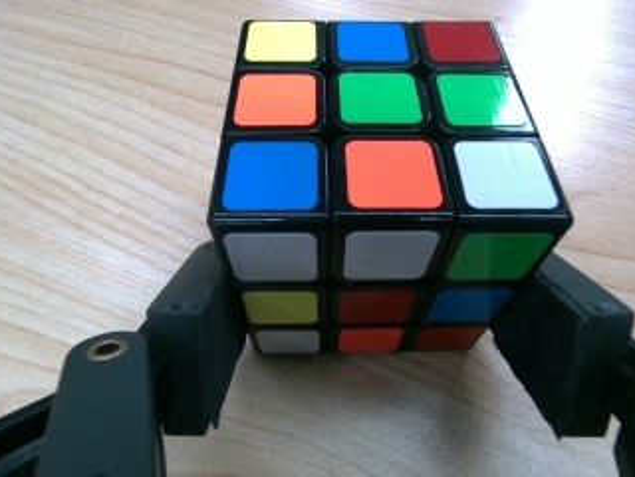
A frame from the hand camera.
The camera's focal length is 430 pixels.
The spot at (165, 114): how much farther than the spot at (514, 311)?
0.083 metres
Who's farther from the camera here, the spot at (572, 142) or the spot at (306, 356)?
The spot at (572, 142)
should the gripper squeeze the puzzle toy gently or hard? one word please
gently
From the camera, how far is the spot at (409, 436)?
0.099 metres
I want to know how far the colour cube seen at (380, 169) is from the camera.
0.062 metres
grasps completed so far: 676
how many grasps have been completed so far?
676 grasps have been completed so far.
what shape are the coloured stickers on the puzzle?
they're squares with rounded corners.
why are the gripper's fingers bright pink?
they aren't pink, the gripper's fingers are black.
